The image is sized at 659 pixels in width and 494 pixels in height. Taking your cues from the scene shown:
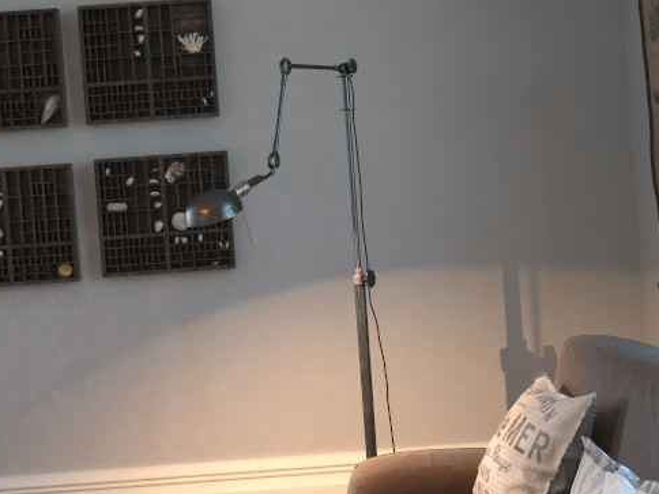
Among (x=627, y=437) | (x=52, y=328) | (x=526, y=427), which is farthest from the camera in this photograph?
(x=52, y=328)

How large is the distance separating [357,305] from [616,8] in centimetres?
162

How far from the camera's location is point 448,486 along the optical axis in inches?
120

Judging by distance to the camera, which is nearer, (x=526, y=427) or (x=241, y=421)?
(x=526, y=427)

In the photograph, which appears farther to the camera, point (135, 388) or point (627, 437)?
point (135, 388)

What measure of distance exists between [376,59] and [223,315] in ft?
3.47

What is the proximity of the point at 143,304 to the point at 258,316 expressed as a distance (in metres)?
0.41

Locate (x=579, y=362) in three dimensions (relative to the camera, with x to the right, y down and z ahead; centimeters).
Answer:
(60, 28, 296)

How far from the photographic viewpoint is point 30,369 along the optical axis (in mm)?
4231

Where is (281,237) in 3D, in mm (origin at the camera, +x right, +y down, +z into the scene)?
(-173, -34, 4281)

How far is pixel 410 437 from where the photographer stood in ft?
14.2

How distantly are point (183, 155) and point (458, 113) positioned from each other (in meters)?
0.99

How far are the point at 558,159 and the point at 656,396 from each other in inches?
80.8

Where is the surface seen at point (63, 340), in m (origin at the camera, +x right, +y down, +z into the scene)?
(-0.94, 0.33, 4.24)

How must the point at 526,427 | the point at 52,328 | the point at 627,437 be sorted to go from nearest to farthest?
the point at 627,437 < the point at 526,427 < the point at 52,328

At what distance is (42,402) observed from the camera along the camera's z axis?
13.9ft

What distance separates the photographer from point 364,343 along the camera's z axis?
11.5 ft

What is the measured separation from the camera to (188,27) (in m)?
4.23

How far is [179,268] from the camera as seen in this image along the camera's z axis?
13.8 ft

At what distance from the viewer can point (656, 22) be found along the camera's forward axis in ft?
12.7

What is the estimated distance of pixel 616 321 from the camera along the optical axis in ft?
14.3

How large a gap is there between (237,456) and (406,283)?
0.86 m
